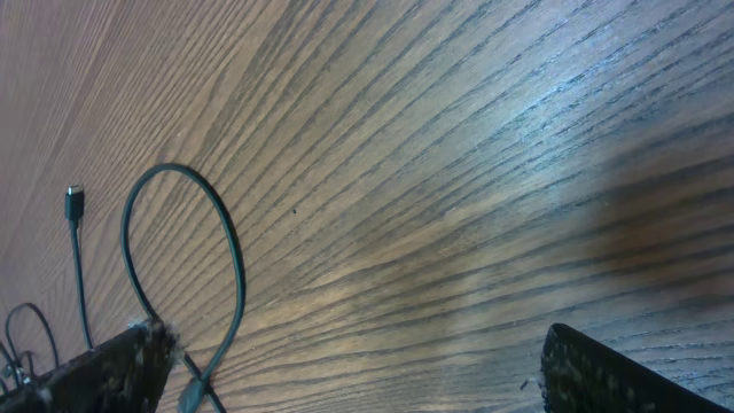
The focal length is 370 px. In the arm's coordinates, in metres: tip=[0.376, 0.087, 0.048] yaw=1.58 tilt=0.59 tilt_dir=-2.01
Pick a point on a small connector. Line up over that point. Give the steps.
Small connector: at (75, 195)
Spot straight below the gripper: (442, 272)
Gap right in the image ≈ -0.315 m
Gap up in the image ≈ 0.003 m
Image right, in the arm's axes = (cos(yaw), sin(yaw)) = (cos(1.58), sin(1.58)) = (-0.009, 1.000)
Image up, in the arm's axes = (-sin(yaw), cos(yaw)) = (-1.000, -0.009)
Move = gap right × image right + gap up × image up = -0.315 × (-0.009, 1.000) + 0.003 × (-1.000, -0.009) = (0.000, -0.315) m
Target = tip + move = (0.376, 0.087) + (0.000, -0.315) = (0.376, -0.228) m
Length of the move = √(0.000² + (-0.315)²) = 0.315 m
Lined up to begin with (within 0.02 m)? 0.315 ≥ 0.02, so no
